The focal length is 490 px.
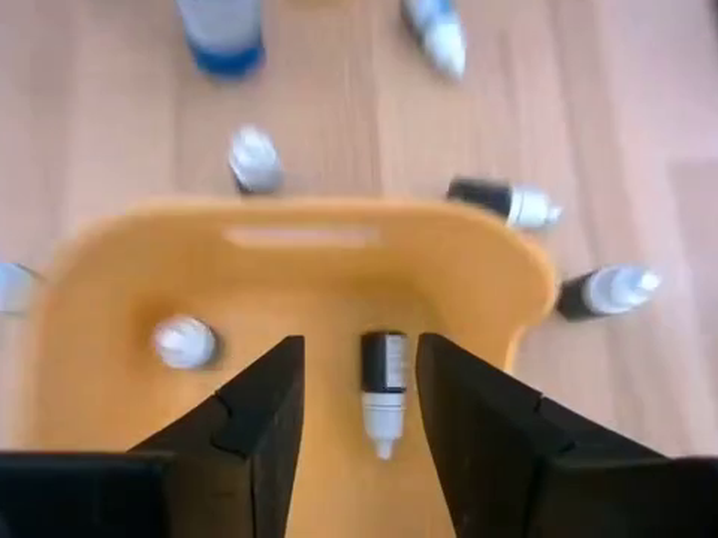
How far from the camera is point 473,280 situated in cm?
18.4

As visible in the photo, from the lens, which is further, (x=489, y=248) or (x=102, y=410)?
(x=489, y=248)

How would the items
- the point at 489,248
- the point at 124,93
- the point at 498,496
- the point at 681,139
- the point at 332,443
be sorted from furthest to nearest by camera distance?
the point at 681,139
the point at 124,93
the point at 332,443
the point at 489,248
the point at 498,496

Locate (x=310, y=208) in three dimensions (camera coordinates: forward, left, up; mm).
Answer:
(161, 17, 20)

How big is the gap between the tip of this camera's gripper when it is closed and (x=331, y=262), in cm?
8.7

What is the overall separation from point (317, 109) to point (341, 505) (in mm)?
175

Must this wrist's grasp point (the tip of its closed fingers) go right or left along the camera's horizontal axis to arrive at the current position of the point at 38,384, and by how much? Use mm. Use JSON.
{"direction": "left", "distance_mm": 82}

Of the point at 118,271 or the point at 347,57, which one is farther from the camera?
the point at 347,57

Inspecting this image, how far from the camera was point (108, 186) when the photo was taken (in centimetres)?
20.9

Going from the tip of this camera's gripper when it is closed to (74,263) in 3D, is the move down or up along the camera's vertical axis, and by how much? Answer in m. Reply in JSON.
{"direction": "up", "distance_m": 0.022}

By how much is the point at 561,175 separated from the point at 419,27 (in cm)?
9.9

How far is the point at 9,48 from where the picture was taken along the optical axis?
0.713 feet

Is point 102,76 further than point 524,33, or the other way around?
point 524,33

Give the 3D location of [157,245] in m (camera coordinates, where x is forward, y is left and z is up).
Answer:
(0.158, 0.068, 0.008)

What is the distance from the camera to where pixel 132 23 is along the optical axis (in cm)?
22.8

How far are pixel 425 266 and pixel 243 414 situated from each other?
137mm

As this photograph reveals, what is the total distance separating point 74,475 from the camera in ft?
0.108

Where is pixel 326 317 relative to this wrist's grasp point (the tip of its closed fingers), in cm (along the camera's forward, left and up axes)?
(9.6, 1.6, 0.0)

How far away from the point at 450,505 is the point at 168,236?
119 mm

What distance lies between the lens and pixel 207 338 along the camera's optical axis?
180 mm

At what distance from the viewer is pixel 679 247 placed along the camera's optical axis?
0.238m

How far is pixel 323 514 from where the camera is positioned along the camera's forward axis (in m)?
0.189

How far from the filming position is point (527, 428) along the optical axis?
0.066 metres

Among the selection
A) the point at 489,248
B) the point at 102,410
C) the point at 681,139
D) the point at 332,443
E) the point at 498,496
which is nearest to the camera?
the point at 498,496

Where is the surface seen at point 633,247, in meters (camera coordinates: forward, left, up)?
(0.235, -0.127, 0.010)

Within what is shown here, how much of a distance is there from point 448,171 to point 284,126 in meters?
0.079

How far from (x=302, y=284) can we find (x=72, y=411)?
0.331 ft
